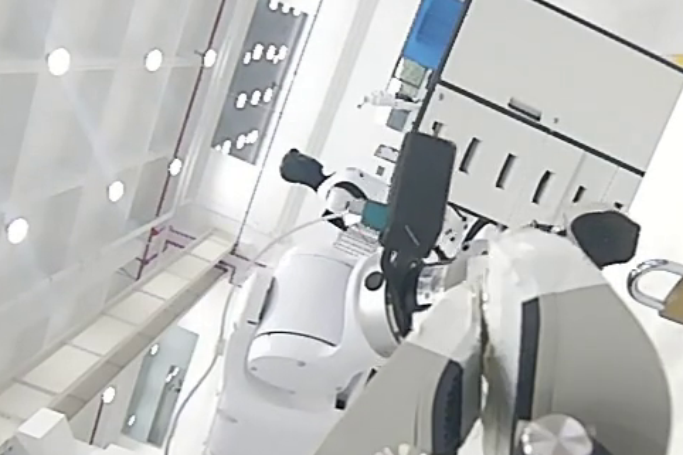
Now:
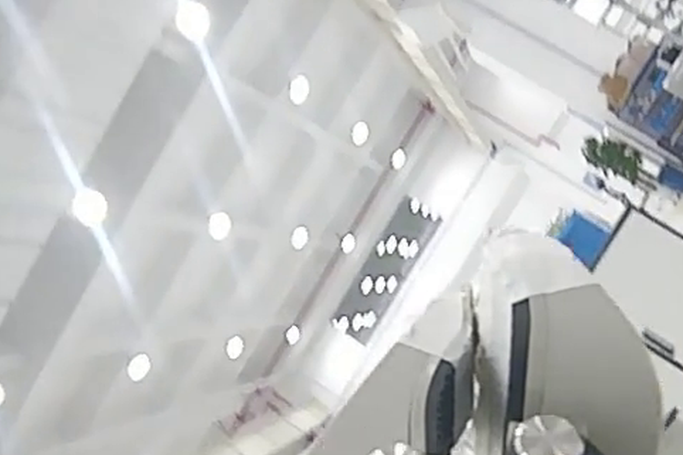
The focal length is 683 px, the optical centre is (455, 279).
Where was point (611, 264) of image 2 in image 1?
[467, 41]
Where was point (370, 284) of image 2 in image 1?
[245, 99]
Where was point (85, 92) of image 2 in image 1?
out of view
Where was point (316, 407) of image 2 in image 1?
[220, 236]
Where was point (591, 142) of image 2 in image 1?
out of view
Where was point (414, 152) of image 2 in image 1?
out of view
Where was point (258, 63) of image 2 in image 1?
out of view
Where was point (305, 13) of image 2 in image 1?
out of view
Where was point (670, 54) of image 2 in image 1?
out of view
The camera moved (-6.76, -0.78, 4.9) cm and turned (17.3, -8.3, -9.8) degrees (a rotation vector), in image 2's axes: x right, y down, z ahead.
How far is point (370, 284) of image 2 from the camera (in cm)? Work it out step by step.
Same point in image 1: (245, 99)
Lens distortion: small
With the camera's turn undone = (245, 99) rotated by (-17.3, 8.3, 9.8) degrees = (369, 288)
Shift in y = 288 − 284 = 4 px, too small to triangulate
Depth by eye ≈ 695.4 cm
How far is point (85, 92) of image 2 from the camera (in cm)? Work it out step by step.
Same point in image 1: out of view, so can't triangulate
Depth by eye ≈ 374.5 cm
